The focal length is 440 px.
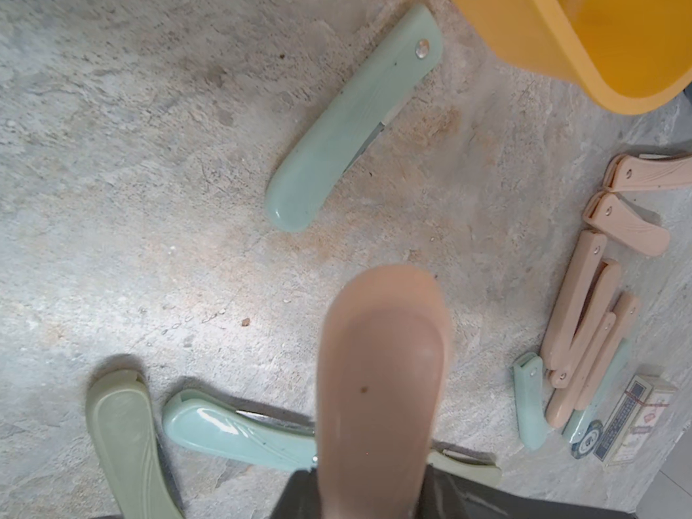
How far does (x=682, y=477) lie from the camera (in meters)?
0.634

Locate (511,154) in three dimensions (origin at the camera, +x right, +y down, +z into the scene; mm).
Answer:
(86, -51, 221)

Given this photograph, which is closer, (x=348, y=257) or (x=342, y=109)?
(x=342, y=109)

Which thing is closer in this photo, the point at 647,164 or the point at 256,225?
the point at 256,225

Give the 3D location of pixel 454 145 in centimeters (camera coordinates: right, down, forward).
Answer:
(5.1, -5.1, 20.3)

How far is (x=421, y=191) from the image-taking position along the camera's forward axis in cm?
20.6

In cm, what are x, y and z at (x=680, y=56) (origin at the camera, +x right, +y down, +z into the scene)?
(13.1, -7.4, 15.9)

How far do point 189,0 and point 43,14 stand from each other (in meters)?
0.039

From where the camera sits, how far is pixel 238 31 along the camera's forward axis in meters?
0.147

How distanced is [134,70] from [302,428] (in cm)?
17.1

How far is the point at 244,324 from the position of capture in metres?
0.196

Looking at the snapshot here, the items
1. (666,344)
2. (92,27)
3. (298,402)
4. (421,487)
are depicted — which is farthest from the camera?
(666,344)

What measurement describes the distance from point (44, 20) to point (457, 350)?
0.238 metres

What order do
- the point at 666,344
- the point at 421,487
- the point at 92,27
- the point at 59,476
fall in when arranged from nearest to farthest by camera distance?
the point at 421,487 < the point at 92,27 < the point at 59,476 < the point at 666,344

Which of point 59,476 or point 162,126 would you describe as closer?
point 162,126

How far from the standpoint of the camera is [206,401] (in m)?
0.197

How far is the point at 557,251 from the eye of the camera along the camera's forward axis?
0.273 m

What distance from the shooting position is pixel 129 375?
0.582ft

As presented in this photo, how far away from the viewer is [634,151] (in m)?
0.266

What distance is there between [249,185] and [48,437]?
118 mm

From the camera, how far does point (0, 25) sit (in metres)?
0.123

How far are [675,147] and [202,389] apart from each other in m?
0.325

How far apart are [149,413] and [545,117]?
22.3 cm
